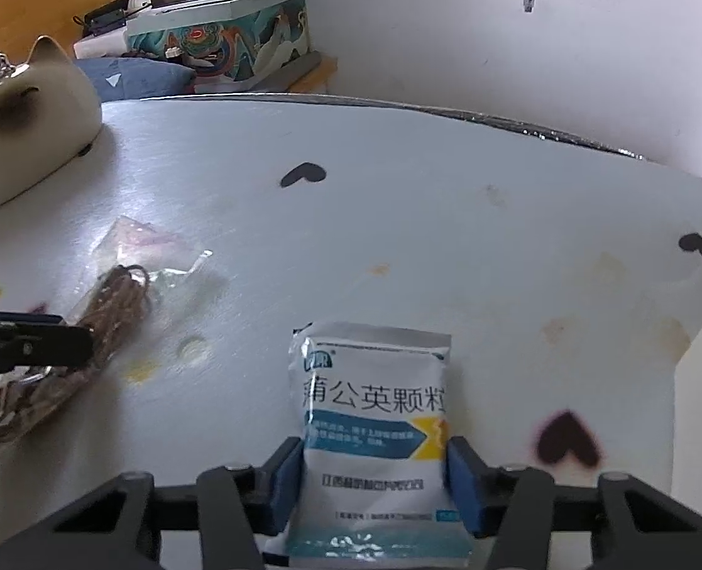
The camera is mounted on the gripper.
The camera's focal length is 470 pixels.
**Question:** what depth is the white-and-blue sachet at
**Answer:** 0.136 m

**Question:** Point to any bag, then give the depth in m.
**Answer:** (115,312), 0.219 m

**Question:** What is the distance between the camera and the white table at (432,209)?
**Answer:** 0.267 m

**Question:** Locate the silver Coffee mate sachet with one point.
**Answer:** not found

